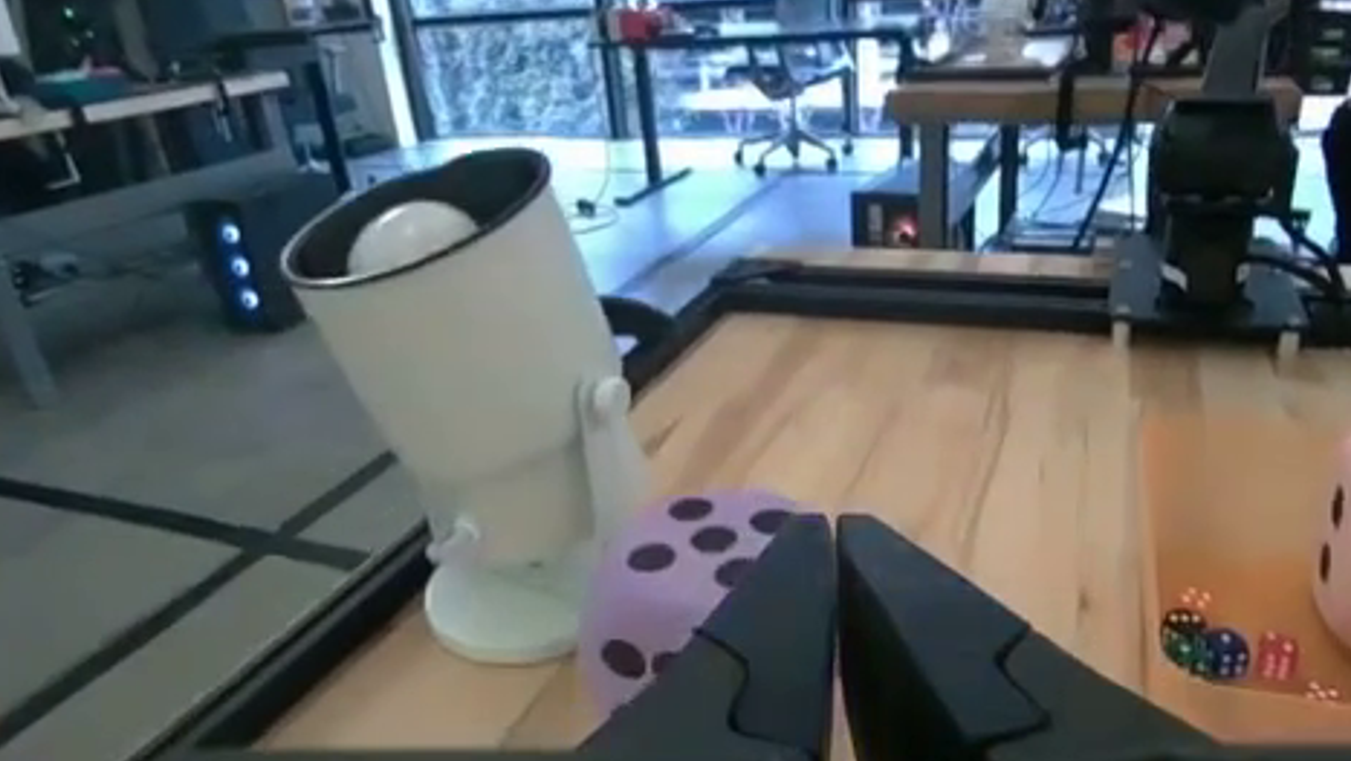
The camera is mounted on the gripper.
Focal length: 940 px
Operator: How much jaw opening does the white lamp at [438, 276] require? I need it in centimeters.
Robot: 9.3 centimeters
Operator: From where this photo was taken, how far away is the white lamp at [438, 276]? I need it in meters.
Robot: 0.322 meters
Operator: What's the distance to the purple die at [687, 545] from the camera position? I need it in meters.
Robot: 0.331 meters
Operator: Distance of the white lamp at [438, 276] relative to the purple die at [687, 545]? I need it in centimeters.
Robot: 12.7 centimeters
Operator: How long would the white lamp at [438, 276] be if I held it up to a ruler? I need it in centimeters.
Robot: 20.8 centimeters
